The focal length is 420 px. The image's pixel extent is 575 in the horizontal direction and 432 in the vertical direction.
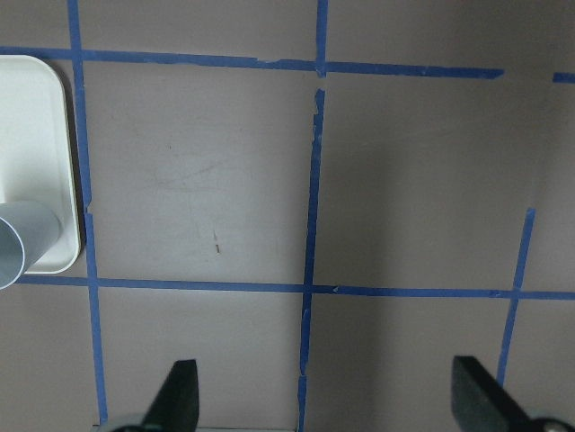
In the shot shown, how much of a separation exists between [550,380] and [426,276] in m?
0.216

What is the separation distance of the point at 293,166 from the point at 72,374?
0.358 meters

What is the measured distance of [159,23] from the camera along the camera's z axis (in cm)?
40.0

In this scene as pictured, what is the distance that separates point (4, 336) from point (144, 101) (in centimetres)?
31.7

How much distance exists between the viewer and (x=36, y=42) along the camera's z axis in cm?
40.1

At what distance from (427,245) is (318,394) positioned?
22.3 cm

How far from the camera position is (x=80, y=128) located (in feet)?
1.385

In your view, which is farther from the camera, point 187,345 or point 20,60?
point 187,345

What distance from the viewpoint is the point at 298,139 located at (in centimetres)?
43.1

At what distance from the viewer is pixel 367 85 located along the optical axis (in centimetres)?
41.9

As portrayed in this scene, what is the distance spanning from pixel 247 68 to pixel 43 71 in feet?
0.650

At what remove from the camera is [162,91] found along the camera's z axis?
0.416 metres

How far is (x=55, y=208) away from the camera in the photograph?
438 mm

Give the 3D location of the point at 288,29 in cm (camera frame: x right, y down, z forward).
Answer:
(-0.1, -18.3, 40.4)

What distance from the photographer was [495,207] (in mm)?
455

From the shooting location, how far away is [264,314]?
1.572ft

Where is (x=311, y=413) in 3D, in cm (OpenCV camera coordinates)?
(2.6, 24.1, 51.4)

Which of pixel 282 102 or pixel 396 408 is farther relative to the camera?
pixel 396 408

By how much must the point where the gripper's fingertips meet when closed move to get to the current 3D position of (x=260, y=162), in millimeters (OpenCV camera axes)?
(-44, -115, 275)

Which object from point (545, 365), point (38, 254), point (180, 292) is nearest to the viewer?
point (38, 254)

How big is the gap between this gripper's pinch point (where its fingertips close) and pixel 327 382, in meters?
0.373

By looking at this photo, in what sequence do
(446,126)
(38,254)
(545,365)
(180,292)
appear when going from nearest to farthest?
(38,254), (446,126), (180,292), (545,365)

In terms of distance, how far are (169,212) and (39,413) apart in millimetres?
305

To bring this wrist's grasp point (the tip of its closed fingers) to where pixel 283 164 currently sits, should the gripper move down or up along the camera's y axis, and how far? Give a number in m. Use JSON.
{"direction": "up", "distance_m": 0.113}

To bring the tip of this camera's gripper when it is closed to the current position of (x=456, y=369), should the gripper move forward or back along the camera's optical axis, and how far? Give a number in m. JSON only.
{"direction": "back", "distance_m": 0.020}

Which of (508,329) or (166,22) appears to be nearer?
(166,22)

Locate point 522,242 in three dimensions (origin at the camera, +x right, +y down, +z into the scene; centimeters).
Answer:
(26.0, 2.8, 46.6)
